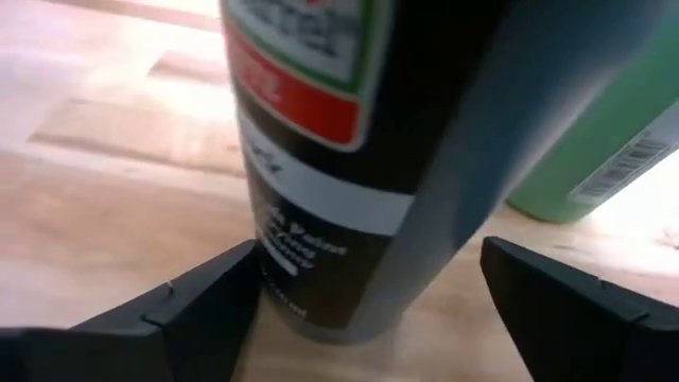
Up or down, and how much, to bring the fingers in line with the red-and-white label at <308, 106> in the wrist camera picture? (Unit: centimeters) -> up 5.0cm
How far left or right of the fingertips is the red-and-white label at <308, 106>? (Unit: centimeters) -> left 1.5cm
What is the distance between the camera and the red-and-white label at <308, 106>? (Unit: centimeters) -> 4.4cm
